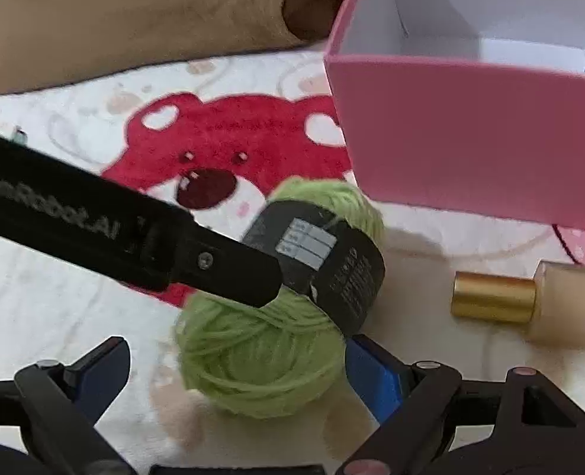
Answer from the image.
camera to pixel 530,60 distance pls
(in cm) 31.7 centimeters.
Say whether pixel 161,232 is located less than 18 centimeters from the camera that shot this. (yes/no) Yes.
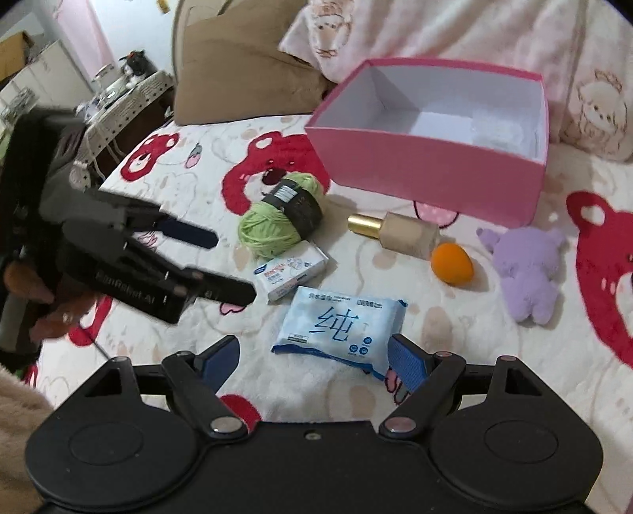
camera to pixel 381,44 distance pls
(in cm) 36.9 centimeters.
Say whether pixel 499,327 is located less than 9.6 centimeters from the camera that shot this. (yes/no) No.
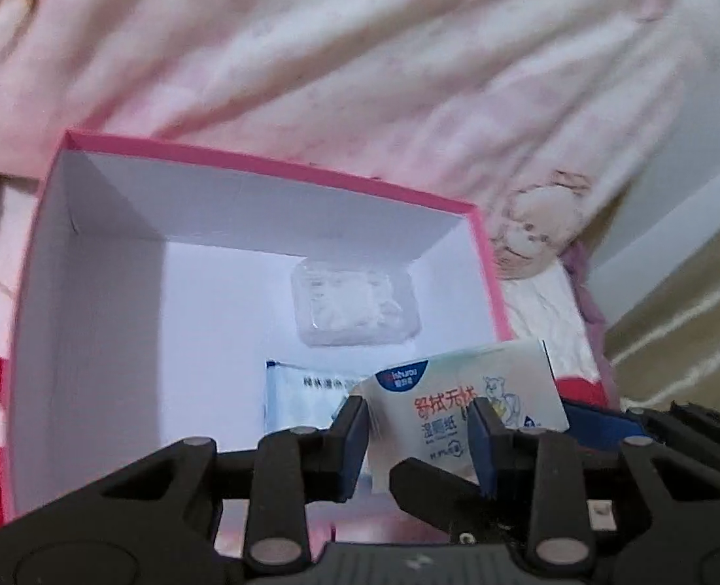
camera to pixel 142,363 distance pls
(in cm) 29.6 centimeters.
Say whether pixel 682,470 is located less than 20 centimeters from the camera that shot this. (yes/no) Yes.
